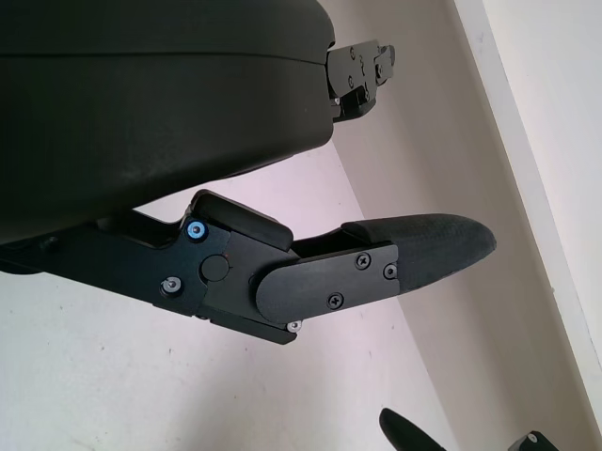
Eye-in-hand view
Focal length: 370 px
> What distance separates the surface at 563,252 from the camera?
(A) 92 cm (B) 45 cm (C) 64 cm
B
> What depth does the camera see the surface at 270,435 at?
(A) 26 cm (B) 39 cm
A
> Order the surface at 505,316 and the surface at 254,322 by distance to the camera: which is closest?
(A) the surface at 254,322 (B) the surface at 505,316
A
